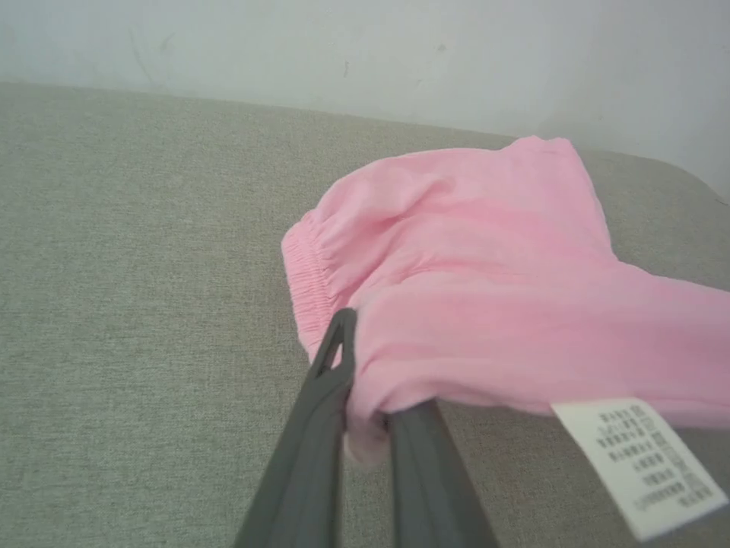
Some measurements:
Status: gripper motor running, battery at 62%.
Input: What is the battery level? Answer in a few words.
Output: 62%
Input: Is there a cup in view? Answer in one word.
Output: No
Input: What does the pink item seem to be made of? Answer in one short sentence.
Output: It seems to be made of soft fabric.
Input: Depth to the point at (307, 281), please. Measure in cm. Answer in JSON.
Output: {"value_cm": 20.8}
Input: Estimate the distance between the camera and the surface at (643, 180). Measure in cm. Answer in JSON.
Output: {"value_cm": 46.6}
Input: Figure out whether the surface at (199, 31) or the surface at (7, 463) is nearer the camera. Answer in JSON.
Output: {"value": "surface at (7, 463)"}
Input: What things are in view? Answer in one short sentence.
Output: A pink garment with a white tag, dark gripper fingers, a grey-green surface and a pale wall are in view.
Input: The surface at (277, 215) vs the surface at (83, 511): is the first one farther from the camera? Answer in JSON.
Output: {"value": true}
